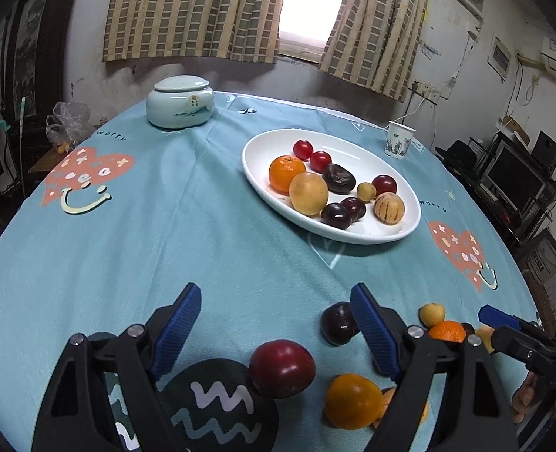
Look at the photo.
The distance from the camera to the spot at <182, 277> is seventeen centimetres.
The picture puts the red plum at <282, 368> at a depth of eleven centimetres.
The lidded ceramic jar at <180, 105> lies at roughly thirty-two centimetres from the camera.
Relative to the camera, the white oval plate at <393, 170> sits at a depth of thirty-four centimetres.
Measured from the camera, the farther of the desk at <201, 230> and the paper cup at <399, 139> is the paper cup.
The picture puts the spot at <322, 115> at a depth of fifty-five centimetres.
Along the depth axis, the spot at <329, 76> lies beyond the spot at <226, 222> by seventy centimetres.
